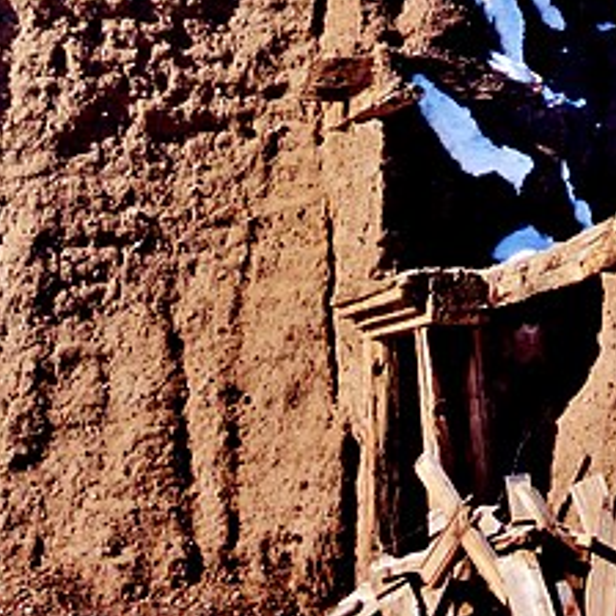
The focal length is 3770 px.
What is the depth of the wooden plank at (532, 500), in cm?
1692.2
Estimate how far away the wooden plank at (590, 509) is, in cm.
1661.7
